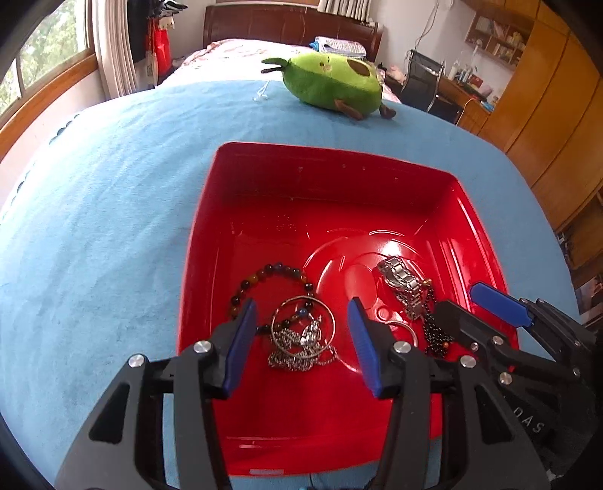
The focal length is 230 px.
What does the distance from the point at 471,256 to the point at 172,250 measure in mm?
294

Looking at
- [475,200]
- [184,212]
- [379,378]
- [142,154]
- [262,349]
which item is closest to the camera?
[379,378]

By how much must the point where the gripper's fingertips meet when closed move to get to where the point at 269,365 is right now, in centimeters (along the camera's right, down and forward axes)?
(-2.4, 5.2, 2.4)

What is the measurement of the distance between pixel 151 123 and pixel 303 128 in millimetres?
261

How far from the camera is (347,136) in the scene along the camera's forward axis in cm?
32.0

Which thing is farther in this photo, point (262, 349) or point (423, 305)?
point (423, 305)

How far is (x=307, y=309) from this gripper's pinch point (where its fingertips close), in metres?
0.05

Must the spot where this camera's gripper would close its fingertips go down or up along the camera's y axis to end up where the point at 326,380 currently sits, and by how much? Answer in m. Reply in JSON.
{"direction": "down", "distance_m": 0.067}

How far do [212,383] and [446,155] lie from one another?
1.608ft

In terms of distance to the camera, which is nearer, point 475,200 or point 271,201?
point 271,201

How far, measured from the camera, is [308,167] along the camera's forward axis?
20.5 cm

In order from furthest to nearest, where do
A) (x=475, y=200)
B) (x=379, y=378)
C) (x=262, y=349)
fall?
(x=475, y=200), (x=262, y=349), (x=379, y=378)

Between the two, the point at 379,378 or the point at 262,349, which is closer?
the point at 379,378

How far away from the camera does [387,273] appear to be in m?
0.20

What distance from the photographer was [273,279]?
0.19 m

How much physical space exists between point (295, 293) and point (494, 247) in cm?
30.9

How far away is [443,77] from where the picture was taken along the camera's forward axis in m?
1.61

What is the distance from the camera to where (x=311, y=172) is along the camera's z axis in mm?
210

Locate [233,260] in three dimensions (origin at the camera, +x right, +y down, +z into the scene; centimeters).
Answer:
(-6.0, 1.1, 19.5)

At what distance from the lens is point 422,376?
0.06 m

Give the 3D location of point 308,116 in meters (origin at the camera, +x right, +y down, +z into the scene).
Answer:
(0.009, -0.215, 0.336)

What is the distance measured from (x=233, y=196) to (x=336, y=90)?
26.0 cm

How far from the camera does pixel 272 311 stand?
17.8 centimetres

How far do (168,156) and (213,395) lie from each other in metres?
0.29

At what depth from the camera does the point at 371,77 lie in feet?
1.03

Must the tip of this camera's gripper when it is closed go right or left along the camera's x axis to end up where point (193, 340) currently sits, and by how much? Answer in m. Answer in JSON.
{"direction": "left", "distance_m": 0.063}

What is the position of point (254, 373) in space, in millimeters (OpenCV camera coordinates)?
(-36, 93, 151)
